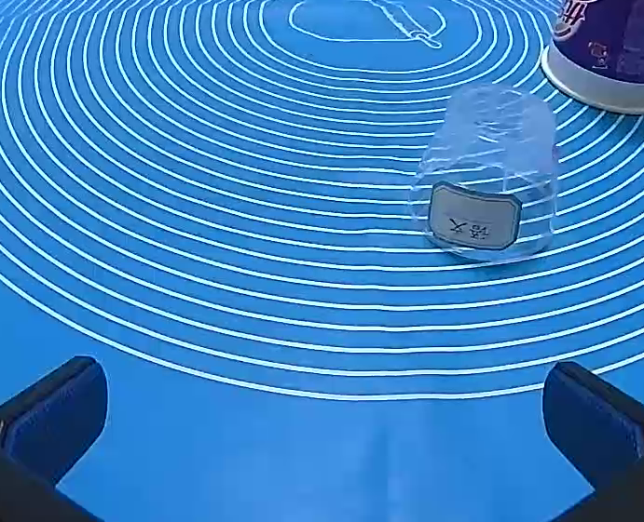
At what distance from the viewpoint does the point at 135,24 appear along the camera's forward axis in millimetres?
393

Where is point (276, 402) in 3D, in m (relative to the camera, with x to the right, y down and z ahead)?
(-0.014, 0.045, 0.218)

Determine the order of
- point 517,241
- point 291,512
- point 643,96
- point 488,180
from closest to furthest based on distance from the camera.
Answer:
point 291,512 → point 488,180 → point 517,241 → point 643,96

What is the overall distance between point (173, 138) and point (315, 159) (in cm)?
6.8

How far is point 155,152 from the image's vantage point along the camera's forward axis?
30.7 centimetres

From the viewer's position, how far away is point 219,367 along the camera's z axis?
0.743 ft

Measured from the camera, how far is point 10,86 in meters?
0.35

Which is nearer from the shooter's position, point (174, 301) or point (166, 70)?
point (174, 301)

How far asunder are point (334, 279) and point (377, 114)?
111 millimetres

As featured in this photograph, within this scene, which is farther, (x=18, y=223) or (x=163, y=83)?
(x=163, y=83)

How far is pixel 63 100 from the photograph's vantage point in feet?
1.11

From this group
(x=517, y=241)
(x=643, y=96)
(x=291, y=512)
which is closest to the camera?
(x=291, y=512)

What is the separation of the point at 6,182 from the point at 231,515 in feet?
0.61

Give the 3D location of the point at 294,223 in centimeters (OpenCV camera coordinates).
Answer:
(-1.1, -1.5, 27.6)

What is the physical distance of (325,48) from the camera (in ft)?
1.24

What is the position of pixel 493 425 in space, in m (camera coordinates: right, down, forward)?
(0.054, 0.053, 0.212)

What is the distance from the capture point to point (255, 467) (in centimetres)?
20.2

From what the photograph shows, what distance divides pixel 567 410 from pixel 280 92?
25.4 cm

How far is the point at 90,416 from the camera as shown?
13.2cm

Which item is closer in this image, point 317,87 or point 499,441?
point 499,441

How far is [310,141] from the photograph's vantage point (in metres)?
0.32

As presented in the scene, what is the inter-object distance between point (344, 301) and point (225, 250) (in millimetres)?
51

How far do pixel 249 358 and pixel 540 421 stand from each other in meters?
0.10
